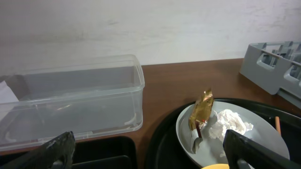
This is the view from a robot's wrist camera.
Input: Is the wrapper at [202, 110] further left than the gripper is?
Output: no
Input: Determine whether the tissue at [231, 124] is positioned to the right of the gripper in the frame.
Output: yes
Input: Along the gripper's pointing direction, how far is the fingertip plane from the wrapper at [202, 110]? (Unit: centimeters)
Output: 19.5
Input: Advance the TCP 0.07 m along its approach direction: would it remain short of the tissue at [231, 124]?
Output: yes
